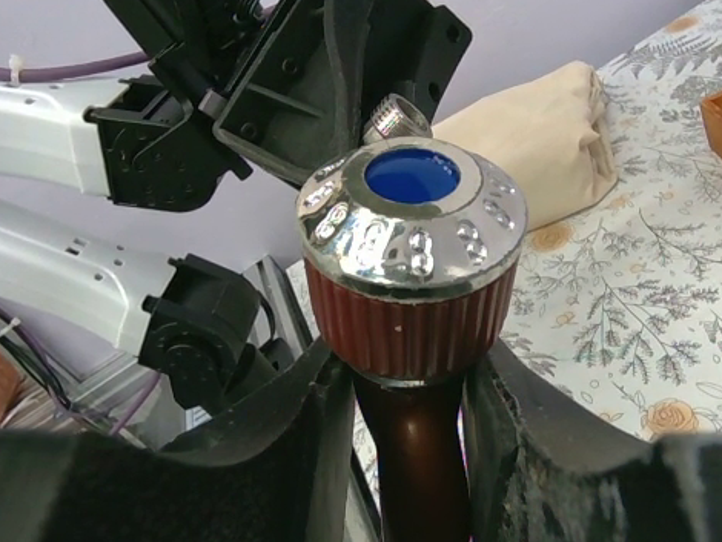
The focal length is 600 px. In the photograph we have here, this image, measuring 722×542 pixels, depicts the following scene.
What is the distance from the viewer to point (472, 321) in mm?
95

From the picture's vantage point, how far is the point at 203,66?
309 mm

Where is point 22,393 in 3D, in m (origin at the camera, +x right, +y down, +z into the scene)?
(-0.448, 0.163, 0.836)

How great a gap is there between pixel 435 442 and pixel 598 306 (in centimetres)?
35.5

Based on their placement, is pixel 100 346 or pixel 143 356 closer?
pixel 143 356

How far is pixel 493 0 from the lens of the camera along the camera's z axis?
721 millimetres

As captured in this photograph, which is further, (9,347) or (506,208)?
(9,347)

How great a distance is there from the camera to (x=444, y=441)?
11.3 cm

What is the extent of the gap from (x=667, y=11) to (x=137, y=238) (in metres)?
0.760

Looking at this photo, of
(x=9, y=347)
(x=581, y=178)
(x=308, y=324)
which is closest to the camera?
(x=581, y=178)

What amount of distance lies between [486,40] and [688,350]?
1.680 ft

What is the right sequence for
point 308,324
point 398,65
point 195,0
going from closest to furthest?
point 398,65 → point 195,0 → point 308,324

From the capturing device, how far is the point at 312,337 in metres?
0.592

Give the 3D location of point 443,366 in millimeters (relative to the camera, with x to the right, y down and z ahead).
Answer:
(14, 16, 101)

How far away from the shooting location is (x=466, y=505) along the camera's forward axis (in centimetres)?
11.6

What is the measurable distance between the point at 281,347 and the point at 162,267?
0.175 m

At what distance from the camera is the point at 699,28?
0.677 m

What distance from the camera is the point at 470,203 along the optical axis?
0.092 m

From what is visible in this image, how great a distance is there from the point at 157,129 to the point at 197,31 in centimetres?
6.2

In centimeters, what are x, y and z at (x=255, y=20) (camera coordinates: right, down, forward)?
(-5.2, -12.3, 29.8)

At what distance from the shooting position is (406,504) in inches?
4.57

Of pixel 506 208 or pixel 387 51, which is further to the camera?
pixel 387 51

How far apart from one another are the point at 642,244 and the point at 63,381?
67.4 centimetres
